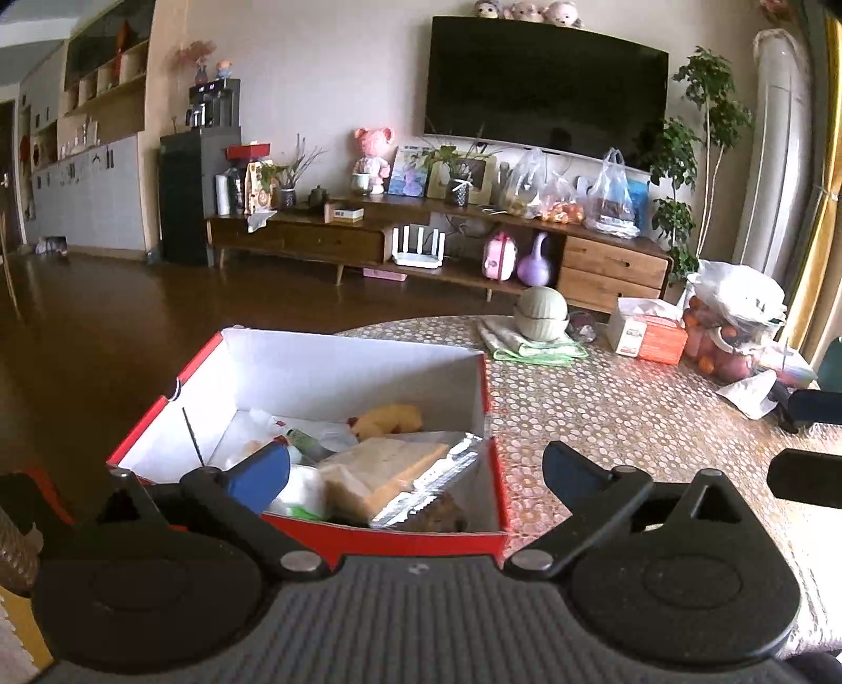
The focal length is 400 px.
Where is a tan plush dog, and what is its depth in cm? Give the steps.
Position in the image: (396, 419)
Opposite edges: (350, 427), (420, 415)
Apparent span = √((420 - 350)² + (427 - 415)²) = 71 px
Actual span ≈ 6.9 cm
Distance from the camera = focal length × actual span / apparent span = 400 × 6.9 / 71 = 38.9 cm
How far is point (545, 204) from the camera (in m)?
1.60
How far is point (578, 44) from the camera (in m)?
1.30
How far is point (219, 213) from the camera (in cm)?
202.2
